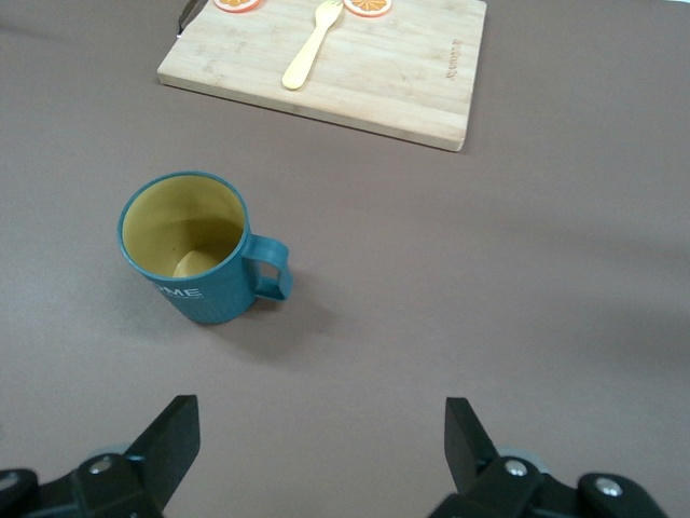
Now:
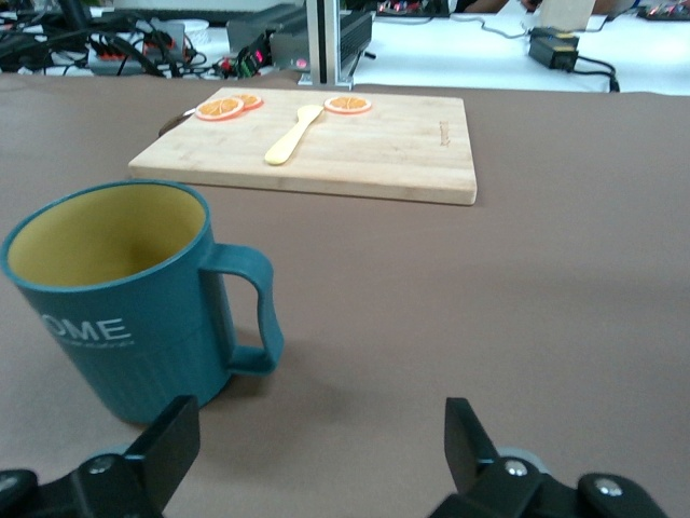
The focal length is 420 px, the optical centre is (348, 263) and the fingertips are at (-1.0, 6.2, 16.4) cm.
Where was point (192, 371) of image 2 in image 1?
[233, 303]
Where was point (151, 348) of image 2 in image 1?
[212, 297]
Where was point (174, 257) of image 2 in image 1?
[228, 257]
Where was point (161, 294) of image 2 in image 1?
[220, 276]
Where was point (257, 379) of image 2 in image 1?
[273, 301]
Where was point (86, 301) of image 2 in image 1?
[179, 283]
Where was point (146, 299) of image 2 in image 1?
[212, 279]
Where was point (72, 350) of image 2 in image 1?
[167, 296]
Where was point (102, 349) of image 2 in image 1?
[185, 298]
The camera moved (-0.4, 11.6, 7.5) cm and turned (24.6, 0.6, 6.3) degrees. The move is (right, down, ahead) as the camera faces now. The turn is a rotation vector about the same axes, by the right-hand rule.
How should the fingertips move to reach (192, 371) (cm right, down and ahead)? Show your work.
Same point in image 1: (233, 303)
Lens distortion: small
Corrected for the turn = (233, 303) rotated by (-24.6, -0.6, -6.3) degrees = (227, 522)
Shift in y = 522 − 371 = 151 px
Pixels from centre = 522 − 263 = 259 px
Depth = (focal length × move down − pixels from centre × move ahead) ÷ shift = (420 × 11.6 − 259 × 7.5) ÷ 151 = (4872 − 1942.5) ÷ 151 = 2929.5 ÷ 151 = 19.4 cm
Right of the camera = (x − centre x) × depth ÷ focal length = (192 − 348) × 19.4 ÷ 420 = -7.2 cm
Down from the camera = (y − centre y) × depth ÷ focal length = (371 − 263) × 19.4 ÷ 420 = 5.0 cm
Offset = (right, down, depth) − fingertips = (-7.2, 5.0, 19.4) − (-1.0, 6.2, 16.4) = (-6.2, -1.2, 3.0) cm
If I closed now, would that point be between the fingertips? no
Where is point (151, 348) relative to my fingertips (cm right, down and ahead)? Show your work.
Same point in image 1: (212, 297)
Lens distortion: small
Corrected for the turn = (212, 297) rotated by (-24.6, -0.6, -6.3) degrees = (202, 517)
Shift in y = 517 − 348 = 169 px
Pixels from centre = 517 − 263 = 254 px
Depth = (focal length × move down − pixels from centre × move ahead) ÷ shift = (420 × 11.6 − 254 × 7.5) ÷ 169 = (4872 − 1905) ÷ 169 = 2967 ÷ 169 = 17.6 cm
Right of the camera = (x − centre x) × depth ÷ focal length = (151 − 348) × 17.6 ÷ 420 = -8.3 cm
Down from the camera = (y − centre y) × depth ÷ focal length = (348 − 263) × 17.6 ÷ 420 = 3.6 cm
Offset = (right, down, depth) − fingertips = (-8.3, 3.6, 17.6) − (-1.0, 6.2, 16.4) = (-7.3, -2.6, 1.2) cm
If I closed now, would that point be between the fingertips? no
